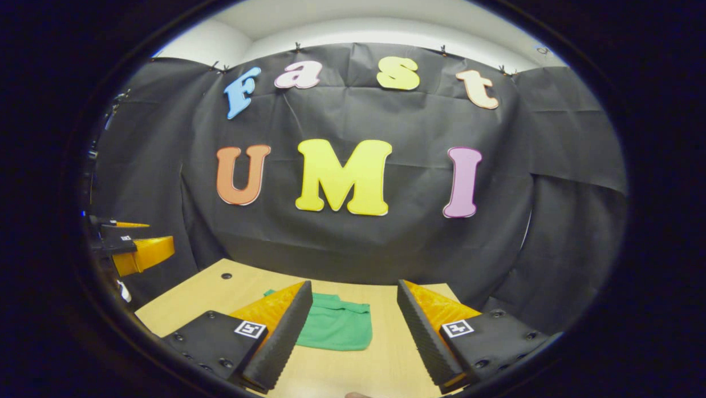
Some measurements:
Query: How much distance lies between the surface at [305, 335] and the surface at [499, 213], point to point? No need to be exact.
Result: 92 cm
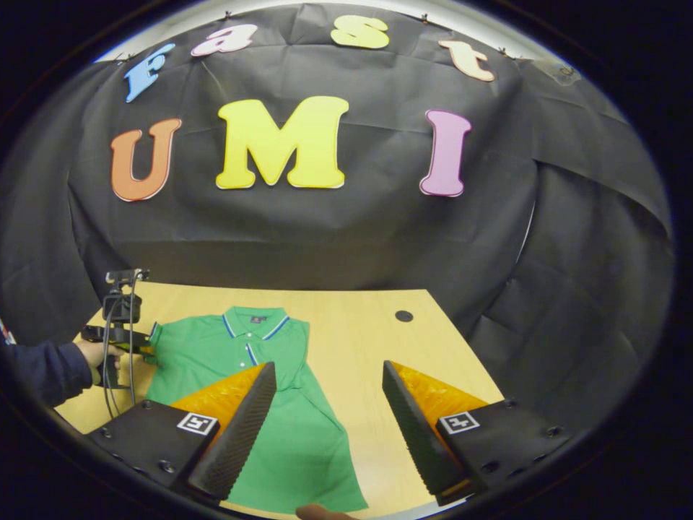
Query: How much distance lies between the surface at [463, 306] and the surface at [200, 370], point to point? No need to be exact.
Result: 93 cm
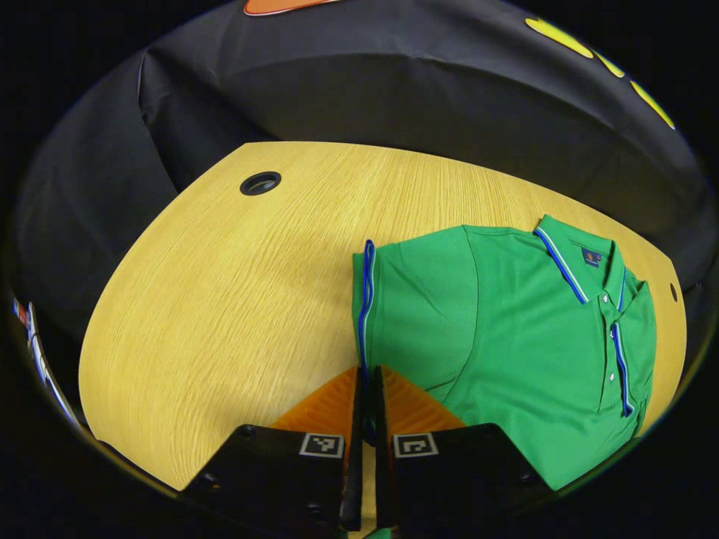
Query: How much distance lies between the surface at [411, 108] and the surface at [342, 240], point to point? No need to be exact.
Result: 24 cm
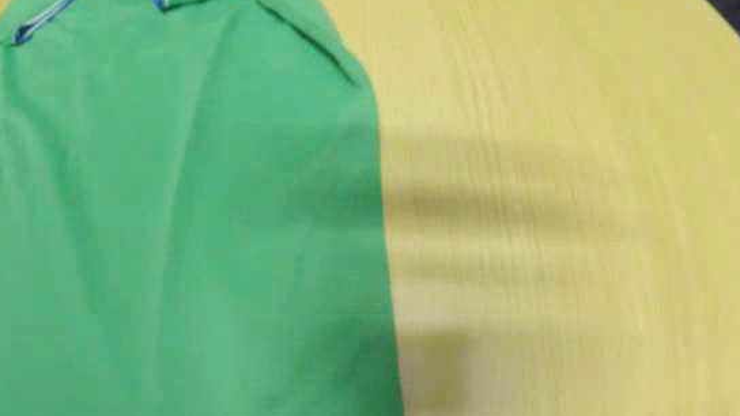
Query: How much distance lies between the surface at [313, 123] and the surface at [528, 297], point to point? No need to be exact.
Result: 13 cm
